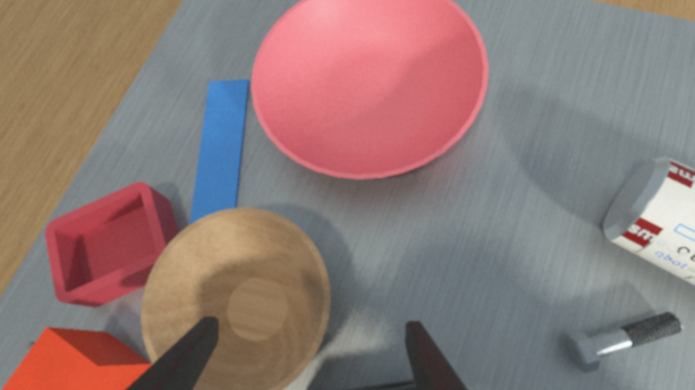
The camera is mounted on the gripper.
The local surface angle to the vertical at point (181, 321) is 35 deg.
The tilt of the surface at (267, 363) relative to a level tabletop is 54 deg.
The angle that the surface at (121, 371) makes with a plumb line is 0 deg.
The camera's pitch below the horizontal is 69 deg.
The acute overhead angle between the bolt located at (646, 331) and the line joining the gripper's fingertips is 18 deg.
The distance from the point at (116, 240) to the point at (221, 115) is 11.7 cm.
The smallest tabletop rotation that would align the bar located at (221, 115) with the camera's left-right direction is 89 deg.
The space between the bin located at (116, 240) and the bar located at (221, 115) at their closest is 1.0 cm.
